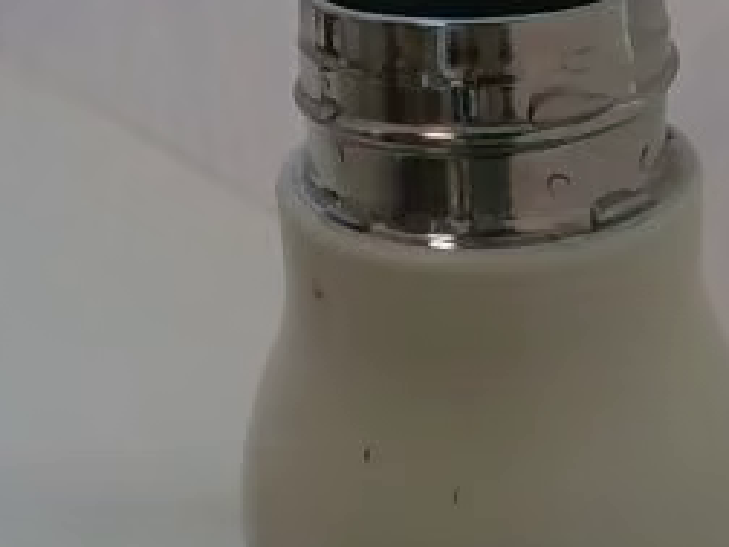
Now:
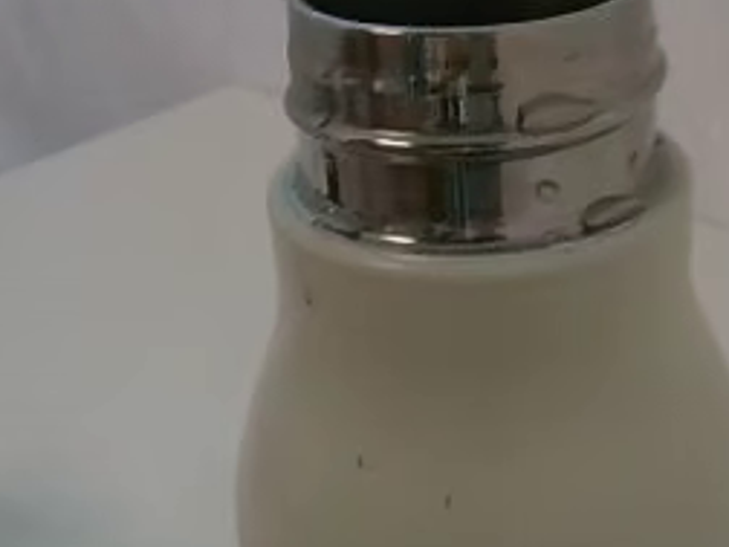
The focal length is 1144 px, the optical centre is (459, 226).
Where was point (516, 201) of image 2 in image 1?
moved
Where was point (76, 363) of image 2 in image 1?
out of view
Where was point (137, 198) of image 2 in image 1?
out of view
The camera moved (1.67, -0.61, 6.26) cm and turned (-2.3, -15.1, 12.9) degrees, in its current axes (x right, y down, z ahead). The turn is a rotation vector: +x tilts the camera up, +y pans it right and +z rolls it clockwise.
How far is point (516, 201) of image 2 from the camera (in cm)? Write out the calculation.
Same point in image 1: it moved, so can't triangulate
Depth by eye ≈ 11.2 cm
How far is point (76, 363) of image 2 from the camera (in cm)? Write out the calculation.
Same point in image 1: out of view, so can't triangulate
Depth by eye ≈ 48.0 cm
